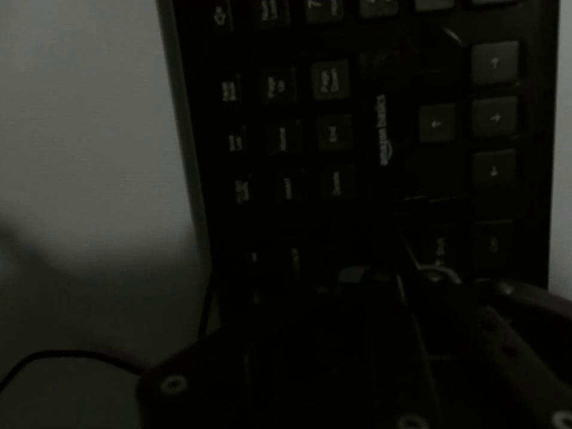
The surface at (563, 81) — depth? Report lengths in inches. about 6.5 inches
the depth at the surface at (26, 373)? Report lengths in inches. about 10.0 inches
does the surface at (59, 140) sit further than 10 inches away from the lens no
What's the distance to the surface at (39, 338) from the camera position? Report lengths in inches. about 9.6 inches
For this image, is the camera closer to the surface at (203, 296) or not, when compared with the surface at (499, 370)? no
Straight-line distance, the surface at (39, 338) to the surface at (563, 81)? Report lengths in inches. about 11.1 inches
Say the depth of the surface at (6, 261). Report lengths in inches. about 9.3 inches
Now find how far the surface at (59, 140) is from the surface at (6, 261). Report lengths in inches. about 3.0 inches
